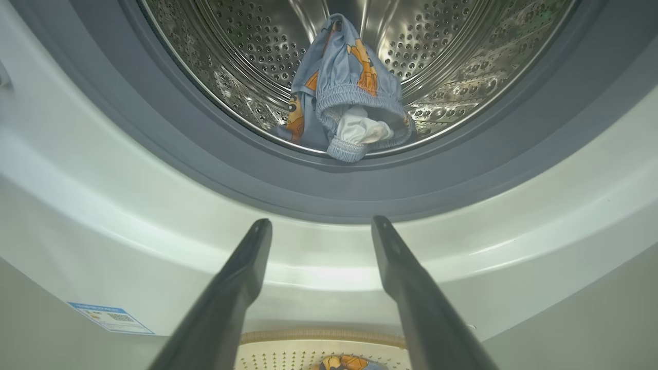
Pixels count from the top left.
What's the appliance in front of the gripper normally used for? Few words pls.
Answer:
Washing clothes
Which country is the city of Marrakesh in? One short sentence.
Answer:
Marrakesh is in Morocco.
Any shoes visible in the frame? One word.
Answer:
No
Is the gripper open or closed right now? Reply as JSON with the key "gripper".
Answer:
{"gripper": "open"}
Which is the more faraway one, the drum near [324, 130] or the blue label near [110, 317]?
Answer:
blue label
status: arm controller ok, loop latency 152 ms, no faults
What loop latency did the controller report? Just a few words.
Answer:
152 ms
